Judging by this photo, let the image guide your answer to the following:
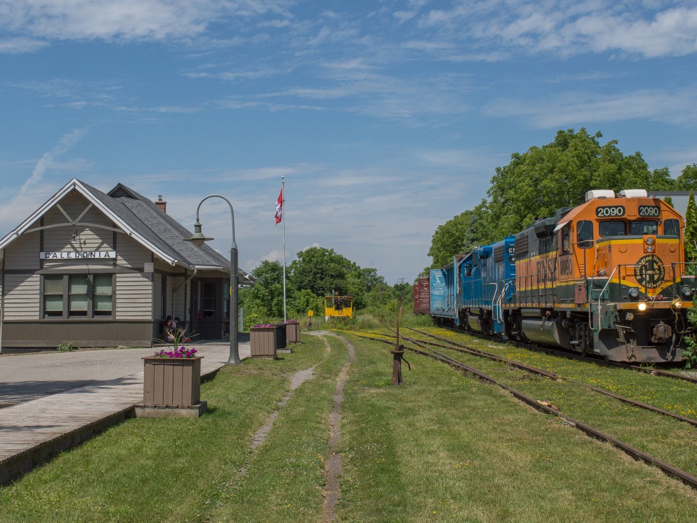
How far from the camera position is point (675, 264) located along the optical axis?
16.7 m

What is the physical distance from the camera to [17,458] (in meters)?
7.30

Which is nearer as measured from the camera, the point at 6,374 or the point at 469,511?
the point at 469,511

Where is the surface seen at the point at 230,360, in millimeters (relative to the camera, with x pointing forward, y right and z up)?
(18726, -3126, -2630)

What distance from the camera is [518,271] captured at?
2471 cm

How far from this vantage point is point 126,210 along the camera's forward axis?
1168 inches

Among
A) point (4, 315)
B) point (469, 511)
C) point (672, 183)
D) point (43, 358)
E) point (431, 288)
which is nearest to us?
point (469, 511)

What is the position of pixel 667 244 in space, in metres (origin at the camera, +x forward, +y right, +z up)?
(17.40, 7.74, 0.41)

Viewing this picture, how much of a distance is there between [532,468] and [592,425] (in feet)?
7.88

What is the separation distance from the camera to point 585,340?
721 inches

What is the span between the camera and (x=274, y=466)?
8.27m

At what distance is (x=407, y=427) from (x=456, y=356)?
11.5 metres

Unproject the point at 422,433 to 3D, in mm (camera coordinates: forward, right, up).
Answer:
(9872, 1020, -2392)

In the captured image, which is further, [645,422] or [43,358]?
[43,358]

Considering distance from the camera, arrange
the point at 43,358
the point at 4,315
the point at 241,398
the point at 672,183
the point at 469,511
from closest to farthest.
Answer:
the point at 469,511, the point at 241,398, the point at 43,358, the point at 4,315, the point at 672,183

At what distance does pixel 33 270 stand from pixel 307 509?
2303cm

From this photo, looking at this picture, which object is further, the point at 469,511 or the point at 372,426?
the point at 372,426

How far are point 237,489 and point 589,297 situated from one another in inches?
468

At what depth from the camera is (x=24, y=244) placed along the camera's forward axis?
2653 cm

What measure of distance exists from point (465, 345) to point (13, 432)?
18.7 metres

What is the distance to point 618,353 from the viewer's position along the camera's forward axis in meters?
16.5

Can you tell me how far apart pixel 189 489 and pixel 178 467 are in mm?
801

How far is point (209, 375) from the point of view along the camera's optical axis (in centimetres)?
1594
